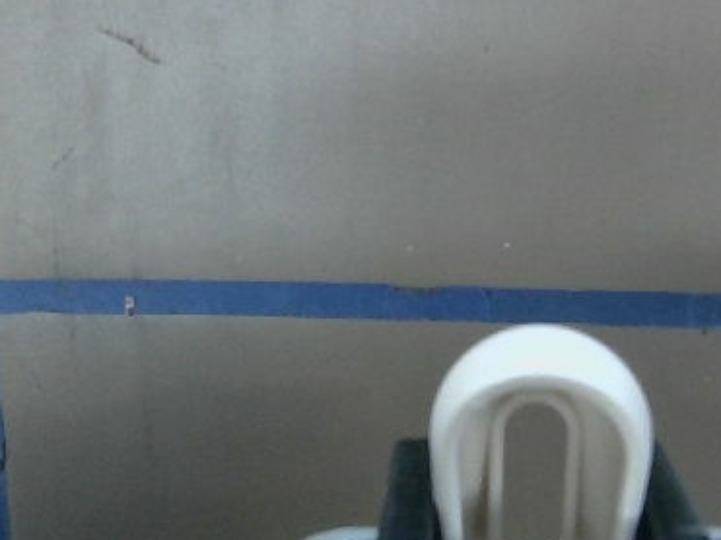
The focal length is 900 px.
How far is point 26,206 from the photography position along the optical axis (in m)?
0.26

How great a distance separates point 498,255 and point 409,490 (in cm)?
11.6

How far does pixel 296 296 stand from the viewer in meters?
0.25

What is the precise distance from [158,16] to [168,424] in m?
0.11

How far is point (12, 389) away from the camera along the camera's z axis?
0.873 feet

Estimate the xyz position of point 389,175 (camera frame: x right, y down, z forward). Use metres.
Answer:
(0.008, -0.025, 0.240)

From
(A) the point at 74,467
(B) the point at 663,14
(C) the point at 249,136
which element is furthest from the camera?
(A) the point at 74,467

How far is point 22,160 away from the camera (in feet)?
0.84

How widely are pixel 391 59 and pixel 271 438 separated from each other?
109 mm

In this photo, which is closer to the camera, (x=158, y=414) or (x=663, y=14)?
(x=663, y=14)

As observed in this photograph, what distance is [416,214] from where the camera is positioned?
240 millimetres

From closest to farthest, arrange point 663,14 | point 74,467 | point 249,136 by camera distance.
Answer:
point 663,14 < point 249,136 < point 74,467

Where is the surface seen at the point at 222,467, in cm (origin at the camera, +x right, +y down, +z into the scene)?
(-3.9, 5.6, 25.9)

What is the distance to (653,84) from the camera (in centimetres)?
22.5

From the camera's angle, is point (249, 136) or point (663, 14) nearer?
point (663, 14)

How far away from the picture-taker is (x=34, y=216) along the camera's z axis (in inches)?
10.16

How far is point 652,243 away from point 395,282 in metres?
0.07

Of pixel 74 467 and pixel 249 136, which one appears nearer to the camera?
pixel 249 136

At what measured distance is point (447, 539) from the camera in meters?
0.13

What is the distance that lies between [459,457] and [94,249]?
6.12 inches

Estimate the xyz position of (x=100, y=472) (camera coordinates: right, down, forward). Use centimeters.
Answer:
(-7.4, 5.8, 26.5)

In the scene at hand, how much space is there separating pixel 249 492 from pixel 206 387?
0.03 metres

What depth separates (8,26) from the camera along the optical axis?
25.3cm
